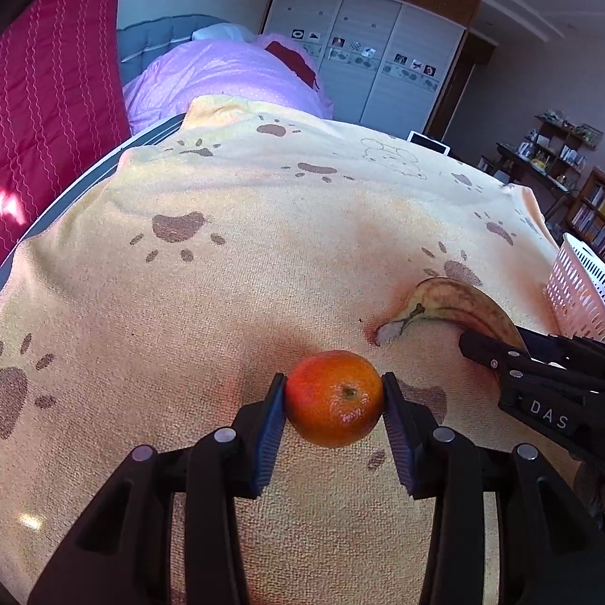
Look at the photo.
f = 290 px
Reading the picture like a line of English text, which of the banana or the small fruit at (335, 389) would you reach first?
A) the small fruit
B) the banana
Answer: A)
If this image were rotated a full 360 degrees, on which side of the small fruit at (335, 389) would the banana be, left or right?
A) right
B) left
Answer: A)
